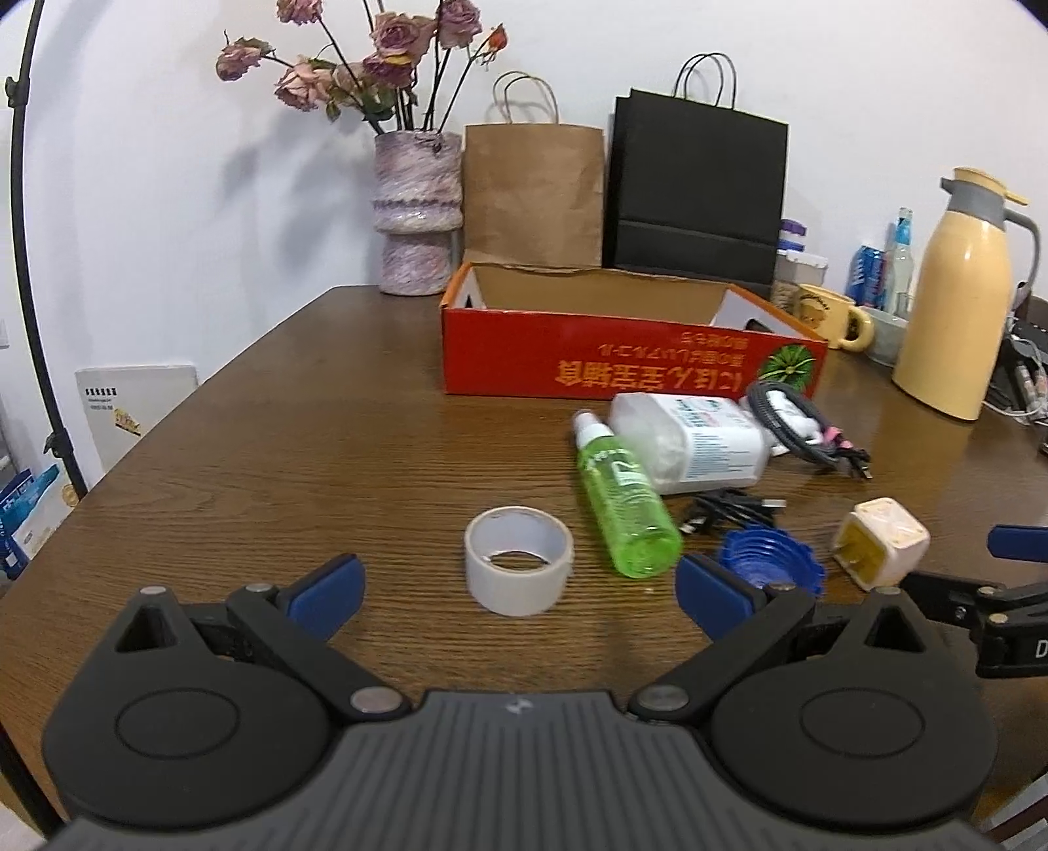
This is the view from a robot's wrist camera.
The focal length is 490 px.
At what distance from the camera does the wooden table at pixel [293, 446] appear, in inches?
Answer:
around 11.8 in
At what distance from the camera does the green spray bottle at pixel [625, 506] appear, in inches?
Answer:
around 8.5 in
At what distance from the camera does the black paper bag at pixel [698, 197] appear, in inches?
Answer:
around 23.5 in
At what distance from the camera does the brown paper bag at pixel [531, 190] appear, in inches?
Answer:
around 25.1 in
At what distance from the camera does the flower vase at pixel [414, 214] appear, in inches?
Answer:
around 23.5 in
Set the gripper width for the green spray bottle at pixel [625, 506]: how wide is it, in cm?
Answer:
around 3.2 cm
